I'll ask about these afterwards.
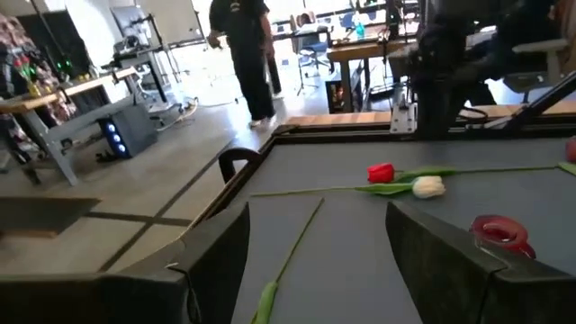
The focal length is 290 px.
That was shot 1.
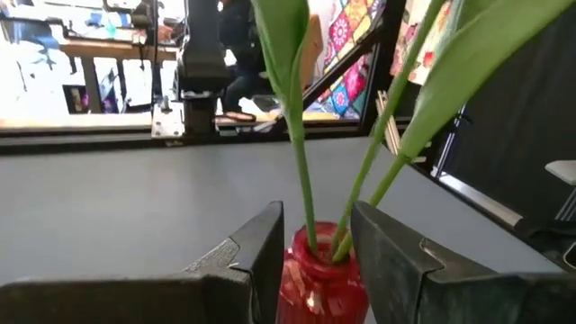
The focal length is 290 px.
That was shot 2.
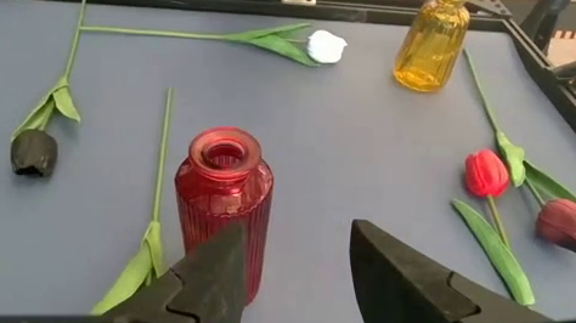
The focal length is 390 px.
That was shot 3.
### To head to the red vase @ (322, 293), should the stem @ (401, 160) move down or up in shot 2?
down

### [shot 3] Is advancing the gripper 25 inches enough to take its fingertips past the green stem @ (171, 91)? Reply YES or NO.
YES

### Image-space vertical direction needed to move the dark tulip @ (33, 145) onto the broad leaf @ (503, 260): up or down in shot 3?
down

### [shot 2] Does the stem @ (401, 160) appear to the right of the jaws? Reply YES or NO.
YES

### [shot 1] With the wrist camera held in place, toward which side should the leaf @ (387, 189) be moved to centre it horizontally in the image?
left

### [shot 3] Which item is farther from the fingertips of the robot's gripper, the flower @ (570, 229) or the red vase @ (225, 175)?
the flower

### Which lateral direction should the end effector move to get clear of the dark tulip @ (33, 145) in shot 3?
right

